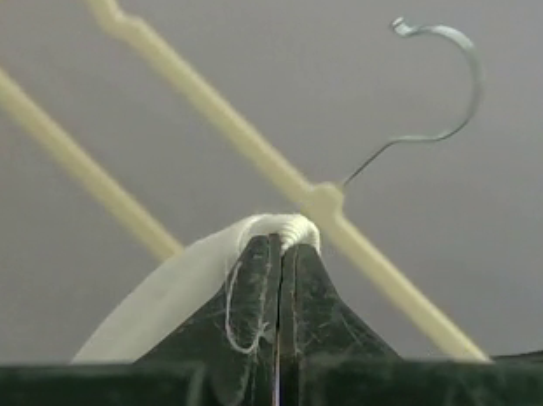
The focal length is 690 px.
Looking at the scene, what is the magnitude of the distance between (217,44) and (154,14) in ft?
0.197

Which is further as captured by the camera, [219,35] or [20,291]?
[20,291]

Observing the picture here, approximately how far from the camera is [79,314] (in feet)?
2.460

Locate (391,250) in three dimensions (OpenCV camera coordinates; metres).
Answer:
(0.113, 0.044, 0.644)

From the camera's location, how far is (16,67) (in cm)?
63.5

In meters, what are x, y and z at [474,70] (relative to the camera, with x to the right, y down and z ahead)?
(0.167, -0.110, 0.557)

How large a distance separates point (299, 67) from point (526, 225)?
24.7 centimetres

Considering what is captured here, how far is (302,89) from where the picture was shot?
592 millimetres

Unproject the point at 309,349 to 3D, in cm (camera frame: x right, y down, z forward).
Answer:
(0.5, 1.8, 8.7)

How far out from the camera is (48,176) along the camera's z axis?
68.1cm

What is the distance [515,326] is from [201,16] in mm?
412

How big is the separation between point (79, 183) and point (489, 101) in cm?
39.4

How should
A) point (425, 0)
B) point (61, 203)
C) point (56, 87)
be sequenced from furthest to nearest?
point (61, 203) > point (56, 87) > point (425, 0)

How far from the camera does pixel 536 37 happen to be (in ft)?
1.759

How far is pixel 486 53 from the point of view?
549 millimetres

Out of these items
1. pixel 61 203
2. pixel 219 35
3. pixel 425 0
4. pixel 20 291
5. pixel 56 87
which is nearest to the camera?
pixel 425 0

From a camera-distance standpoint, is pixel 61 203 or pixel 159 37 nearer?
pixel 159 37

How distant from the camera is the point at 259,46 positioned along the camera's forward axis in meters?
0.583

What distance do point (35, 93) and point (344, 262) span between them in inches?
13.13

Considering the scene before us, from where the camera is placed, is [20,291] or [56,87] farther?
[20,291]

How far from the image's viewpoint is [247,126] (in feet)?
1.984

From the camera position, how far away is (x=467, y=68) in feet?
1.830

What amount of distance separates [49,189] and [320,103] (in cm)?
28.9
